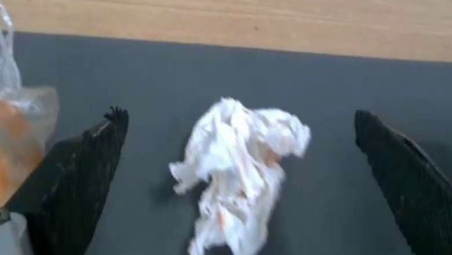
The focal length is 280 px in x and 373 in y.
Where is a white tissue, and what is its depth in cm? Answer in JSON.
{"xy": [236, 146], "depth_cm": 14.8}
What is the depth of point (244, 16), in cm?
26.3
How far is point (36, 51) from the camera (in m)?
0.192
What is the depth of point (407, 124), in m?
0.234
